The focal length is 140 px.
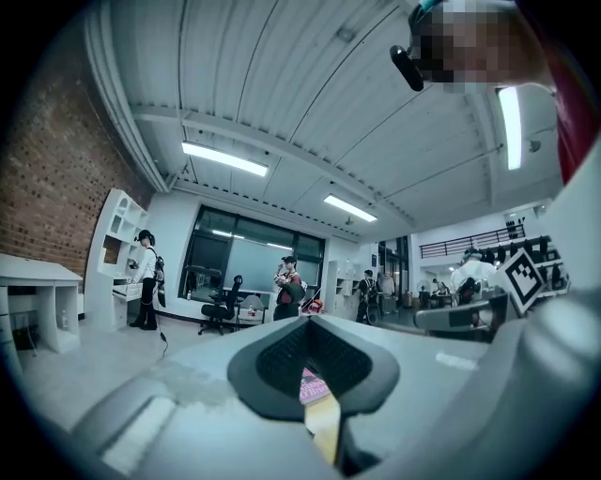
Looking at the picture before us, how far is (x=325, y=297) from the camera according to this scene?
11.714ft

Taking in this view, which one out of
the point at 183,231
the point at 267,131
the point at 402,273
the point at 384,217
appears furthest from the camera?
the point at 402,273

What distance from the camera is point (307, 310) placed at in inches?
133.61

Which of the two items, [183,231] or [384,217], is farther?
[384,217]

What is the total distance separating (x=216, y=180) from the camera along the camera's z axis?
2.436m

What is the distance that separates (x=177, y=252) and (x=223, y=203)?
1412 mm

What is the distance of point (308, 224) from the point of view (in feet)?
12.083

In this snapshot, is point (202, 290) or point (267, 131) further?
point (202, 290)

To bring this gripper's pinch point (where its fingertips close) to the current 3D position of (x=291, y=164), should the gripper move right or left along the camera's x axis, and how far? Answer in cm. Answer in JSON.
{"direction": "left", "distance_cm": 20.0}

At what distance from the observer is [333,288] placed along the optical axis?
338.2cm

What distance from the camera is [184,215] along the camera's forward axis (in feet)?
8.021

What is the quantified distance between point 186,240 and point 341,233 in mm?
3944

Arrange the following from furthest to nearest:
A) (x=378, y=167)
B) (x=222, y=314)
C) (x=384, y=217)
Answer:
(x=384, y=217) > (x=222, y=314) > (x=378, y=167)

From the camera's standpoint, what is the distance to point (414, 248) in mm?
5269

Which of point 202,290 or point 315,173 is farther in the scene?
point 202,290

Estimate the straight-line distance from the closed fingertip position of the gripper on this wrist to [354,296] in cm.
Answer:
395.1

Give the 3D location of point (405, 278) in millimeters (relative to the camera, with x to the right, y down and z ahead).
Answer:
(4472, 1564, 5420)

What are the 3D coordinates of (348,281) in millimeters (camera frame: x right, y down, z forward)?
(1143, 978, 3480)

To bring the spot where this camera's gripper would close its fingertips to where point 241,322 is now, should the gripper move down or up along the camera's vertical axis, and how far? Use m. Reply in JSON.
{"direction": "down", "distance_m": 1.617}

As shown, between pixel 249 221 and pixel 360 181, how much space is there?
8.748 feet

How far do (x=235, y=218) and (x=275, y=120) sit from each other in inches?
98.47

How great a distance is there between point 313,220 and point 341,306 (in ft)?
7.657

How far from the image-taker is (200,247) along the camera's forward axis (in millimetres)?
2743

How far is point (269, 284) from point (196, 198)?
2.628 meters

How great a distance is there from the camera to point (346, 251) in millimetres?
4228

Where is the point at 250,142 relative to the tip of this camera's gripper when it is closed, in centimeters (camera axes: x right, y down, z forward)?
(-65.1, -125.9, 130.9)

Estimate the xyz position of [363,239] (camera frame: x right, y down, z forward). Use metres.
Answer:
(1.902, -0.135, 4.321)
